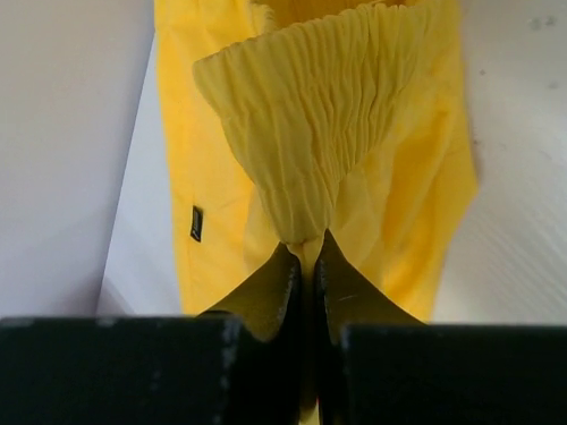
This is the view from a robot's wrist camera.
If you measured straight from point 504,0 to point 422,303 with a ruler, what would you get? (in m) 0.178
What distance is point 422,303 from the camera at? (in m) 0.279
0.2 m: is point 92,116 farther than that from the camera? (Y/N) Y
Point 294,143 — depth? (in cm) 14.0
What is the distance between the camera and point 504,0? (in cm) 20.2
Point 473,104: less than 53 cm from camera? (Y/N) Y
